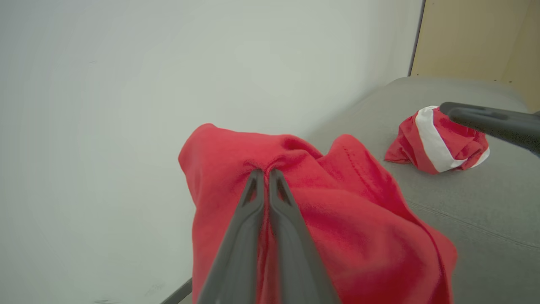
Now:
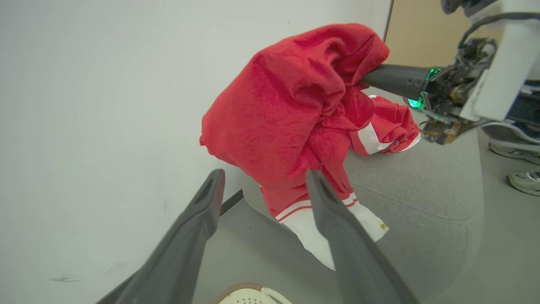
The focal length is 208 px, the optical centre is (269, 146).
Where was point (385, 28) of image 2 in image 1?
[416, 35]
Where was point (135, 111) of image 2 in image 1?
[181, 127]
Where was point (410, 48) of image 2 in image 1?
[444, 54]
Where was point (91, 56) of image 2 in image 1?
[142, 72]
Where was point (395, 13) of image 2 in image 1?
[427, 19]
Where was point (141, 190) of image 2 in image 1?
[183, 208]
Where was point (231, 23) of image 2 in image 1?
[273, 35]
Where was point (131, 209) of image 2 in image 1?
[172, 228]
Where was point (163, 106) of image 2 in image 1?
[207, 121]
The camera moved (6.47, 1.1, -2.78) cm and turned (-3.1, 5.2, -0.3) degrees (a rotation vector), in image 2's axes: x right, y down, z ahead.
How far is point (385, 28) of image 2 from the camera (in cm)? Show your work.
Match in image 1: (416, 35)
Lens distortion: too large to triangulate
Depth by eye ≈ 157.3 cm
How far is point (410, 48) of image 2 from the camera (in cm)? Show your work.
Match in image 1: (444, 54)
Lens distortion: too large to triangulate
Depth by eye ≈ 151.5 cm
